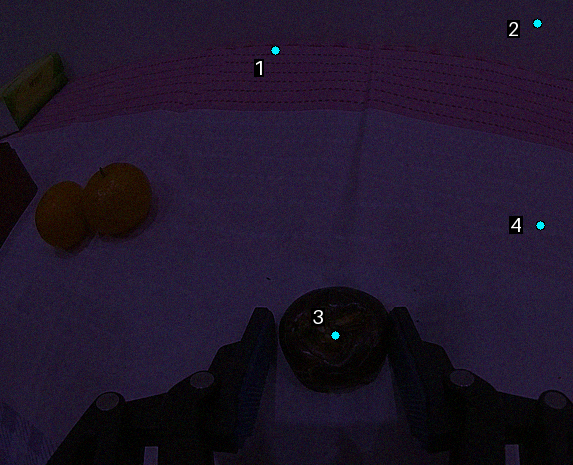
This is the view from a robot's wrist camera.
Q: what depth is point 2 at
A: About 221 millimeters
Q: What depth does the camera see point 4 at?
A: About 140 millimeters
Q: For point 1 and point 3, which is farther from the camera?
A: Point 1
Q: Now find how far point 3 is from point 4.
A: About 134 millimeters
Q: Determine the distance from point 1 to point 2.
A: About 295 millimeters
